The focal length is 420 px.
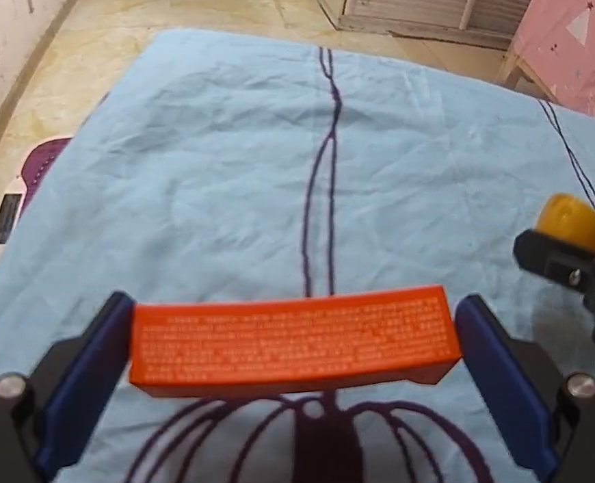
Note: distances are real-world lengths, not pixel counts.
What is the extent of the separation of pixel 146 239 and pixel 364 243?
101mm

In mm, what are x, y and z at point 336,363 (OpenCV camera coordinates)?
(10, 32, 106)

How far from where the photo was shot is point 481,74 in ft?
6.400

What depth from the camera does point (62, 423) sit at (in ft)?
0.226

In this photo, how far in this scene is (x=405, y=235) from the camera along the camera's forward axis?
0.207 metres

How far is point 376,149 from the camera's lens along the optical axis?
0.245m

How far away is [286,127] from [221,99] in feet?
0.150

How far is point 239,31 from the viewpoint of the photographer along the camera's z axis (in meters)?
1.835

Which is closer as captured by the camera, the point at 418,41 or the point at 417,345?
the point at 417,345

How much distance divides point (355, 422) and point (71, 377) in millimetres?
105

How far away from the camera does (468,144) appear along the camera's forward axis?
26.5cm

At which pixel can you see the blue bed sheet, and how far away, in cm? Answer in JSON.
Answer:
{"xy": [221, 169], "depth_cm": 21.5}

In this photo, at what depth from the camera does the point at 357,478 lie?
133 mm

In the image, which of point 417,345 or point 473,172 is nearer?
point 417,345

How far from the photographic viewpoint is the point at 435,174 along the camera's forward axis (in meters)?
0.240

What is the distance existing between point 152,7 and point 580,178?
2.279 meters

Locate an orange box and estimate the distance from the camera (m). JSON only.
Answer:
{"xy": [292, 340], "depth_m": 0.110}

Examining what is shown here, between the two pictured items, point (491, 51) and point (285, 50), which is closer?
point (285, 50)

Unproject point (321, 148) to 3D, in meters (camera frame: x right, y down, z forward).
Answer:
(0.014, -0.053, 0.238)
